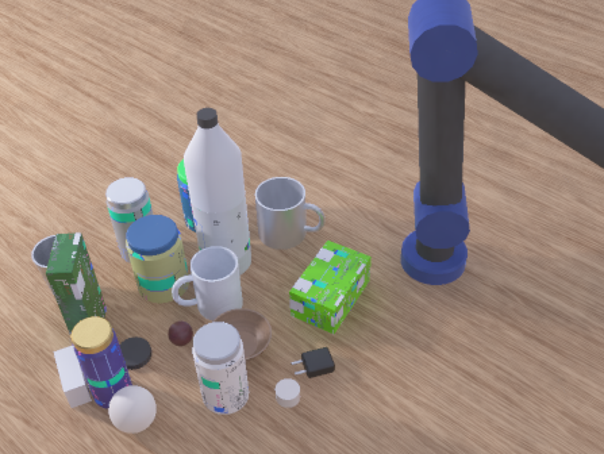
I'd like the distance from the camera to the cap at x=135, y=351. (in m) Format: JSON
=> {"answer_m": 1.142}
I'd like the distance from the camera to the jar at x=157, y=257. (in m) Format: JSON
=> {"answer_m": 1.147}
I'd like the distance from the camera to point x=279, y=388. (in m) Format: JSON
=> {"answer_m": 1.080}
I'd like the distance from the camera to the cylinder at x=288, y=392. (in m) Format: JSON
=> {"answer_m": 1.075}
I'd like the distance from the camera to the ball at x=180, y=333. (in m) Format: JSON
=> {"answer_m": 1.136}
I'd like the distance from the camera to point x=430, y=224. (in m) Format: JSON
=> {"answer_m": 1.157}
